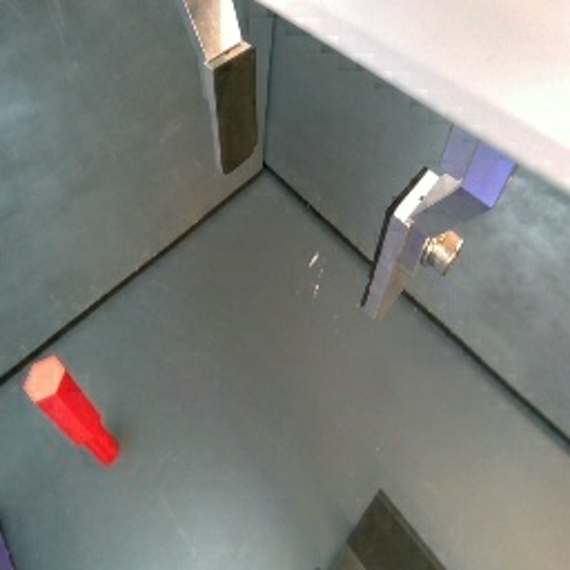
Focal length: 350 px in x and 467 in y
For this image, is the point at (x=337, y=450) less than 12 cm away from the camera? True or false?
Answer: false
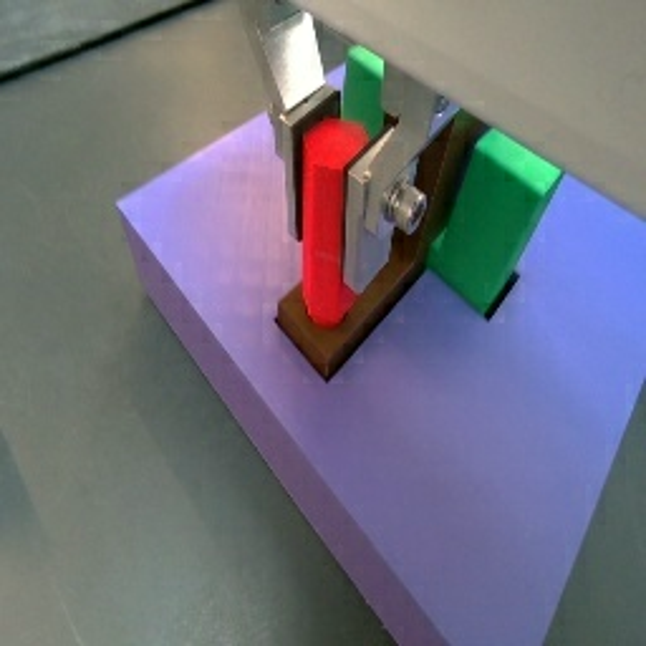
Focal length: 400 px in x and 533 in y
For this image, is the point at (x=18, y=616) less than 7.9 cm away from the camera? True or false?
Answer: false
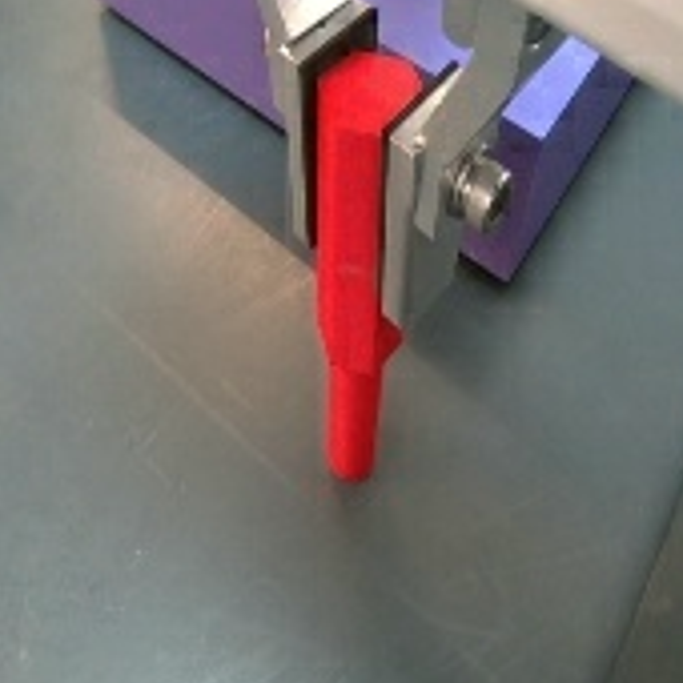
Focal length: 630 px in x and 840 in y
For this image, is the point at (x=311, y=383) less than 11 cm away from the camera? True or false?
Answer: false
